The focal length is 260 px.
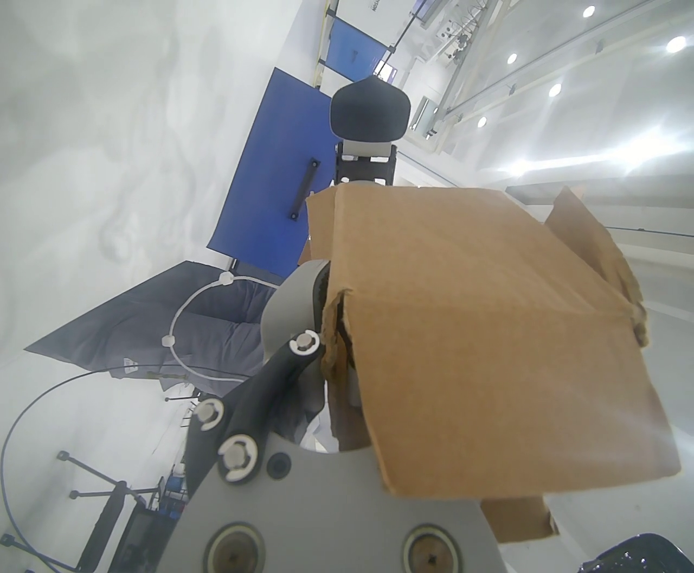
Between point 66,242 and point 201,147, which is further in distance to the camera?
point 201,147

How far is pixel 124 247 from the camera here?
0.229 metres

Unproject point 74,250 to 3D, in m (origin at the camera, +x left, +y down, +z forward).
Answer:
(0.179, -0.024, 0.166)

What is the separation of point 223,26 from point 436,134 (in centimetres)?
823.3

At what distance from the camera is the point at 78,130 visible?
0.432 feet

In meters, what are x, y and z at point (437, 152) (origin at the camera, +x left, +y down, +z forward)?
(-2.656, -3.565, 6.786)

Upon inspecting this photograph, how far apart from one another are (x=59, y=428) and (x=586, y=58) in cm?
731.8

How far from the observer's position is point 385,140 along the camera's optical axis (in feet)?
0.654

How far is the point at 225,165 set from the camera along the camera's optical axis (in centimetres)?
42.0

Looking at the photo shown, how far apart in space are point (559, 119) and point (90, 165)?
6631 millimetres

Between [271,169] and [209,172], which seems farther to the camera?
[271,169]

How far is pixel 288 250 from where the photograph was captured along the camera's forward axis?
0.610 m

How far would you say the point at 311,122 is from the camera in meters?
0.538

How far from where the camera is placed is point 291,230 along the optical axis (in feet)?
1.956

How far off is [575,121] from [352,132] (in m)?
6.305

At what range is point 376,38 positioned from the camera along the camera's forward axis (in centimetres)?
386.6

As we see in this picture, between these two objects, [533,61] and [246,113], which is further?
[533,61]

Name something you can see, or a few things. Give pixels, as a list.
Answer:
- carton (477, 336)
